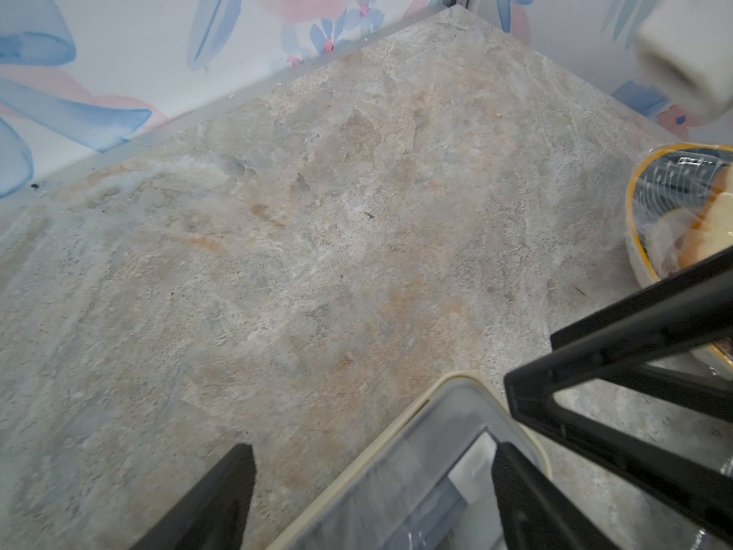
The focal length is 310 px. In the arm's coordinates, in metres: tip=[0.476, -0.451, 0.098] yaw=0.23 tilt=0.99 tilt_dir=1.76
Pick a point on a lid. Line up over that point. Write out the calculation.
Lid: at (423, 457)
Going straight down, the gripper lands at: (365, 459)
Gap right in the image ≈ 0.018 m
Gap up in the image ≈ 0.000 m
Image right, in the arm's axes = (cos(yaw), sin(yaw)) = (cos(0.23), sin(0.23)) = (0.974, 0.228)
Image up, in the arm's axes = (-sin(yaw), cos(yaw)) = (-0.228, 0.974)
Move = gap right × image right + gap up × image up = 0.018 × (0.974, 0.228) + 0.000 × (-0.228, 0.974) = (0.018, 0.004) m
Goal = tip + move = (0.476, -0.451) + (0.018, 0.004) = (0.494, -0.447) m
Distance to move = √(0.018² + 0.004²) = 0.018 m
Lined up to begin with (within 0.02 m)? 0.018 < 0.02, so yes
